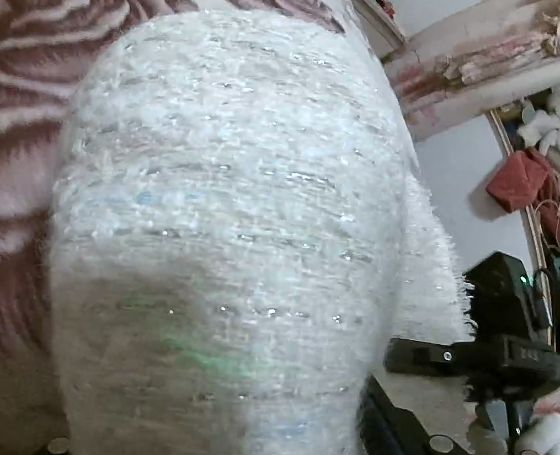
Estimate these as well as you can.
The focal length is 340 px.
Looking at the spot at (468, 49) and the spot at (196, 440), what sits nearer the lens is the spot at (196, 440).
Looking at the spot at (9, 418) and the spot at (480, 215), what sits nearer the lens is the spot at (9, 418).
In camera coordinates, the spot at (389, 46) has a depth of 1300 millimetres.
